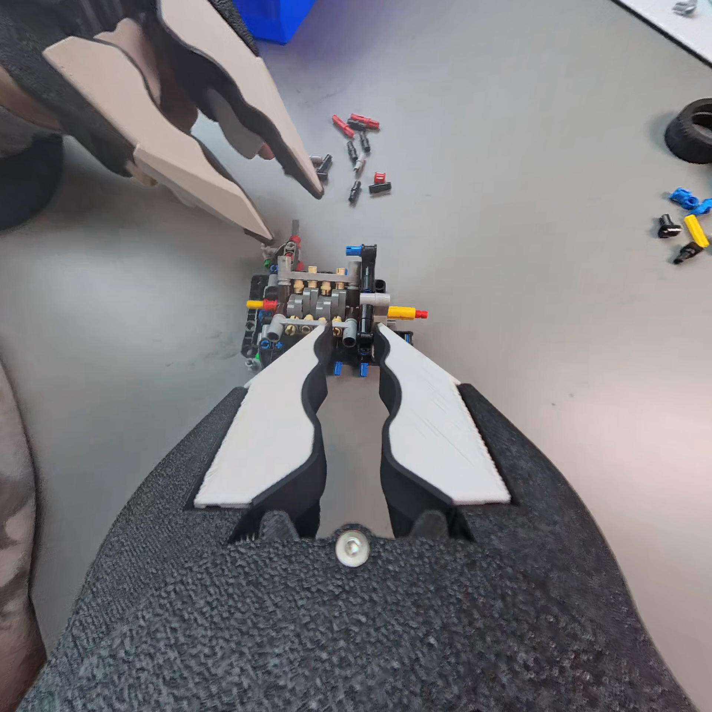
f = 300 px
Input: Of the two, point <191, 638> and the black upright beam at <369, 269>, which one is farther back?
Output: black upright beam at <369, 269>
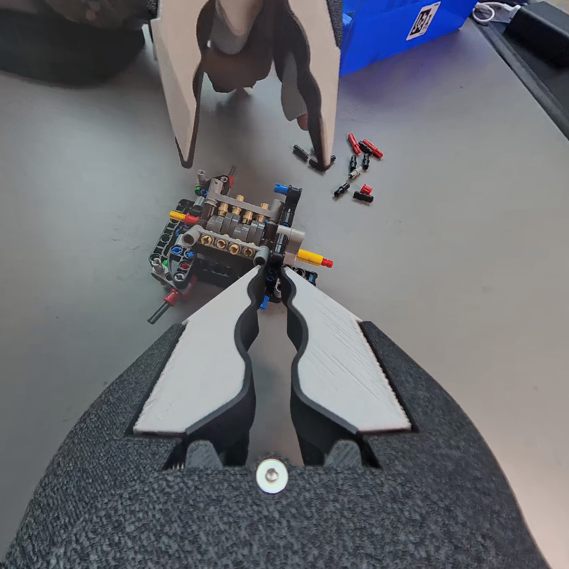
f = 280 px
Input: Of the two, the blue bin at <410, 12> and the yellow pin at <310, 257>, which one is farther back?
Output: blue bin
